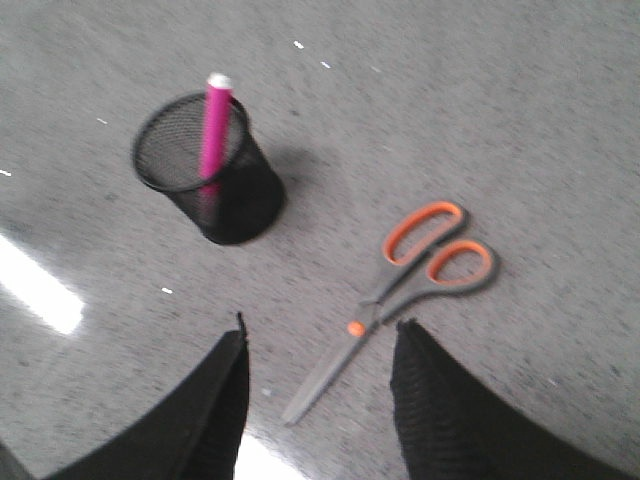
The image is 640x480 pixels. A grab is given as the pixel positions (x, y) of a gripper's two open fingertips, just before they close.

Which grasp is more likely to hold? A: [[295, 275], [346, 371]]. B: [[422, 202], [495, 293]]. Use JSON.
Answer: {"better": "B", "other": "slips"}

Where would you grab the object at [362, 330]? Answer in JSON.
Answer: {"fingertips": [[399, 217], [460, 308]]}

